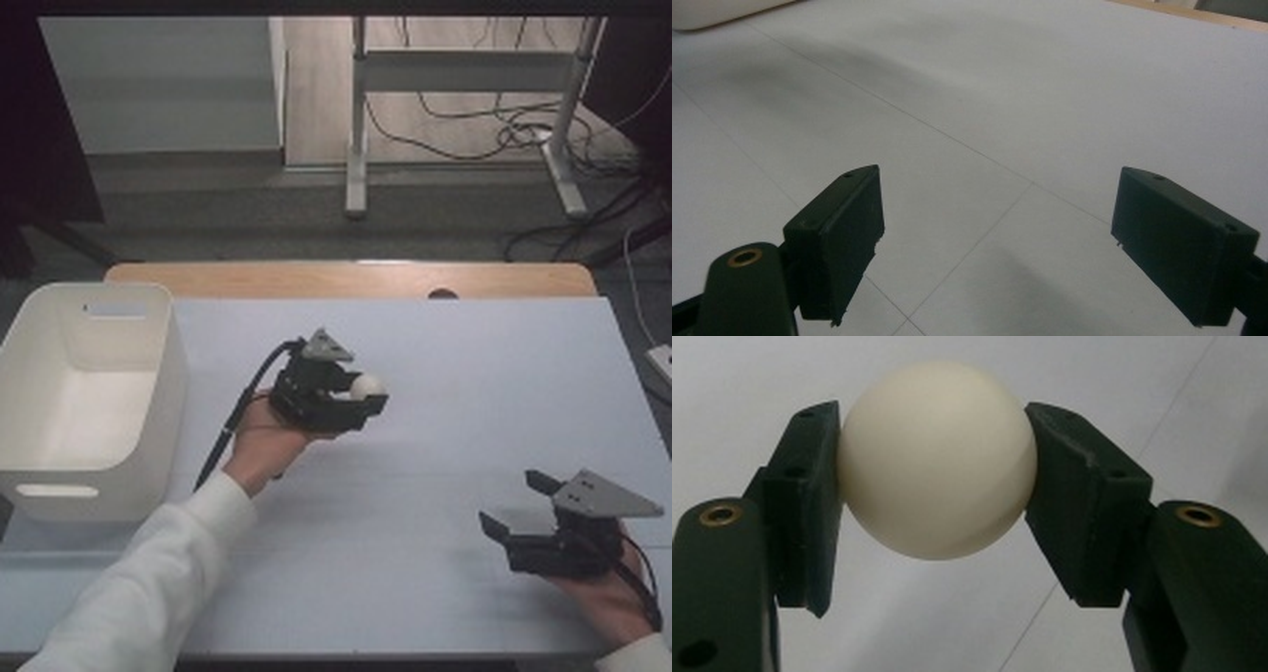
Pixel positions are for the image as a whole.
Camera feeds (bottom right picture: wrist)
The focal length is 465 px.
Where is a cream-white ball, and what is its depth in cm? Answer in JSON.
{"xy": [937, 456], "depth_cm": 9.6}
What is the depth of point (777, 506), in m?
0.080
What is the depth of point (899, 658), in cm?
17.6
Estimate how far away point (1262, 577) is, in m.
0.064
